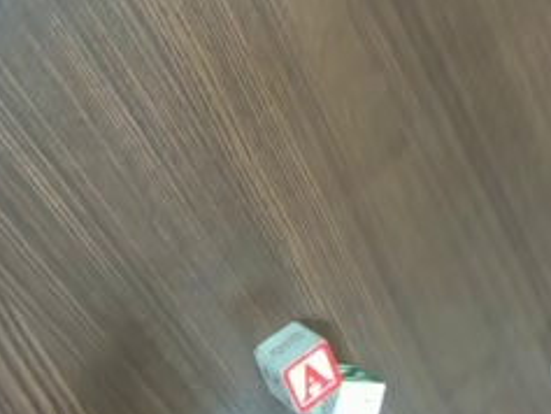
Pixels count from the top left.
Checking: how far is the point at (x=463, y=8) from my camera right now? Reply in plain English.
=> Maybe 429 millimeters.
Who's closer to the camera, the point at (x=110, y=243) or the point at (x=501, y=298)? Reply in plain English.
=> The point at (x=110, y=243), by the look of it.
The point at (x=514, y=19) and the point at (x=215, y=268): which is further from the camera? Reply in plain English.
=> The point at (x=514, y=19) is further.
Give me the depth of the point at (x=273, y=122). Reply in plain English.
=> 381 millimeters.
